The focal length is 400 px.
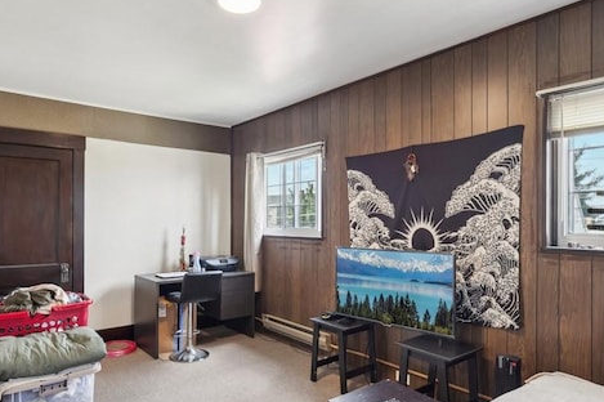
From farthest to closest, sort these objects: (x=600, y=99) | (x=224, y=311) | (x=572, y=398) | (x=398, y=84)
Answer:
(x=224, y=311), (x=398, y=84), (x=600, y=99), (x=572, y=398)

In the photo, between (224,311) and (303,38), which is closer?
(303,38)

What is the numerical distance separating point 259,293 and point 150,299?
1.28 m

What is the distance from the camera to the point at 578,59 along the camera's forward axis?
7.62 feet

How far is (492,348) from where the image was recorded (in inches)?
102

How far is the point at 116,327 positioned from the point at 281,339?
1.79 metres

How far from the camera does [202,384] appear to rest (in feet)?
10.3

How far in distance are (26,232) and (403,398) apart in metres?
3.68

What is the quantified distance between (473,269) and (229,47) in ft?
7.47

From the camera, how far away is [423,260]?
2.77 meters

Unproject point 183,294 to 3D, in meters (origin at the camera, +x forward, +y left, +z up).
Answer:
(3.61, 1.11, -0.87)

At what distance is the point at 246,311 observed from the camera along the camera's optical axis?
4425 mm

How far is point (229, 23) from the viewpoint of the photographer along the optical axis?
2.49 metres

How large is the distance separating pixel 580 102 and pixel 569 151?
0.91ft

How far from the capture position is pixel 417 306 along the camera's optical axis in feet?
9.11

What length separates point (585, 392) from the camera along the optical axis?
1.92 meters

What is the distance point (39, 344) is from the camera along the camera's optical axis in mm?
2236

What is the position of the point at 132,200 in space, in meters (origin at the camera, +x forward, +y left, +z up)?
(4.32, 1.90, 0.00)

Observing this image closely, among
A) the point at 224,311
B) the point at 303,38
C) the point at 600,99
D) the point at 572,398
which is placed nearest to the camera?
the point at 572,398

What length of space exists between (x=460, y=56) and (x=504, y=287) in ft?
5.26

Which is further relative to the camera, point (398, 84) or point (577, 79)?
point (398, 84)

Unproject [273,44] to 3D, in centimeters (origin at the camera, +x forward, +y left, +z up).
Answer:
(279, 20, 109)

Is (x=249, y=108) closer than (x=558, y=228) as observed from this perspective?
No
